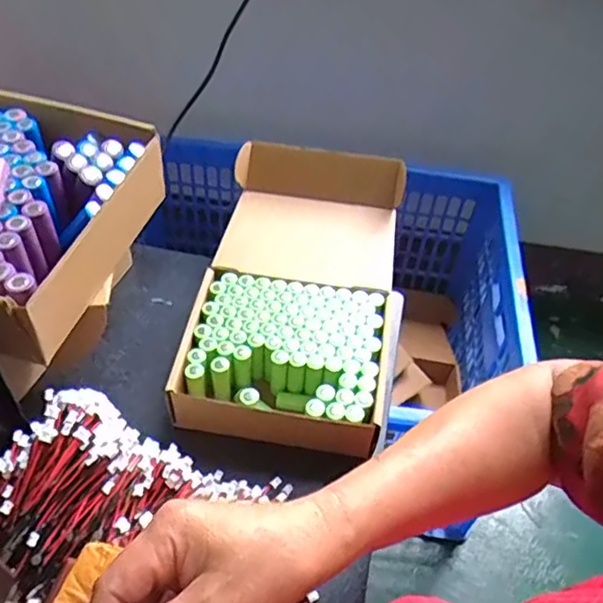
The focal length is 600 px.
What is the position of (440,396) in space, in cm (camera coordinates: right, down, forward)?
(31.8, 21.7, 137.8)

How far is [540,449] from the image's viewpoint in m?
0.36

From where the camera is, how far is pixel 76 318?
1.544 feet

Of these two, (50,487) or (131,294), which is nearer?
(50,487)

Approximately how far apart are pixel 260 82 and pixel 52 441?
4.354 feet

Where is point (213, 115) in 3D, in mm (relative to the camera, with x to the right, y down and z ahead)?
(-254, -537, 1740)

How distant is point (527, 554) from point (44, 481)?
1.04 metres

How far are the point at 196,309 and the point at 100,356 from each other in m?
0.10

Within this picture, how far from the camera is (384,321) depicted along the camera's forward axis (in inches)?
19.87

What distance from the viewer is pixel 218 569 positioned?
257mm

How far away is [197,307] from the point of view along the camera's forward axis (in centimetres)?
50.8

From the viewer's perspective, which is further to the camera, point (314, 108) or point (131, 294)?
point (314, 108)

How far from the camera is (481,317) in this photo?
124.9 centimetres

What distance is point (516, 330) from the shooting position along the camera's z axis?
1.07m

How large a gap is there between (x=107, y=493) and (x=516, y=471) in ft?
0.85

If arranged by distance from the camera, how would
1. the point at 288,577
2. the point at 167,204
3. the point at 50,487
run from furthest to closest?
the point at 167,204, the point at 50,487, the point at 288,577

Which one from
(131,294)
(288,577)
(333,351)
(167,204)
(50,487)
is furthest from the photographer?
(167,204)

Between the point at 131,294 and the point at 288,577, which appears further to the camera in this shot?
the point at 131,294

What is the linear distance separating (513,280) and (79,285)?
86.7 cm

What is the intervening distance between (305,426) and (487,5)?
16.96 inches

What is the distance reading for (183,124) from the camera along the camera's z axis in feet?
6.09

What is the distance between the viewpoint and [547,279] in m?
1.53

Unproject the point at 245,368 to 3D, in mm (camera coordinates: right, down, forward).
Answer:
(-46, 56, 497)
